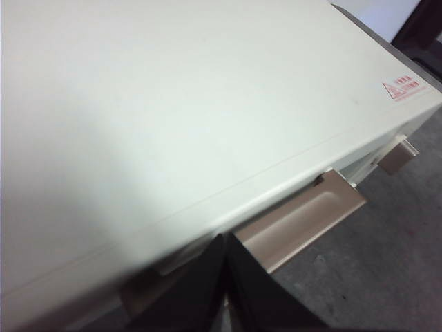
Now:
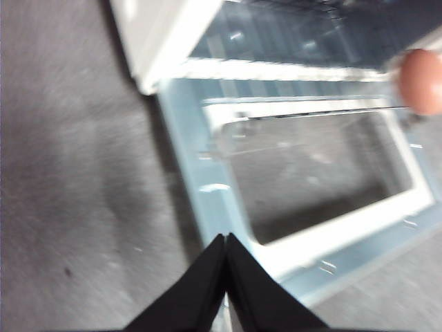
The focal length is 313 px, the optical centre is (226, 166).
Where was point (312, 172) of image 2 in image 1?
out of view
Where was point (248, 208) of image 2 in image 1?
out of view
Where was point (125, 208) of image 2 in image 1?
out of view
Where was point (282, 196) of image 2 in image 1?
out of view
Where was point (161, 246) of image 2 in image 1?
out of view
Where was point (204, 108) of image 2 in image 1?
out of view
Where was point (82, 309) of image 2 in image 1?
out of view
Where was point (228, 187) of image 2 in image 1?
out of view
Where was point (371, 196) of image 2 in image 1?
out of view
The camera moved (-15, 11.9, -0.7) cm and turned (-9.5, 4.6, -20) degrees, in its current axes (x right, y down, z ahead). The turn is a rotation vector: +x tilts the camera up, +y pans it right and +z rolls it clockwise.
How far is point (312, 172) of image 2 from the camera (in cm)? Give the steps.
Match in image 1: out of view, so can't triangulate
Depth ≈ 31.3 cm
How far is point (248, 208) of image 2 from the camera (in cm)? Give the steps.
Match in image 1: out of view, so can't triangulate
Depth ≈ 25.9 cm
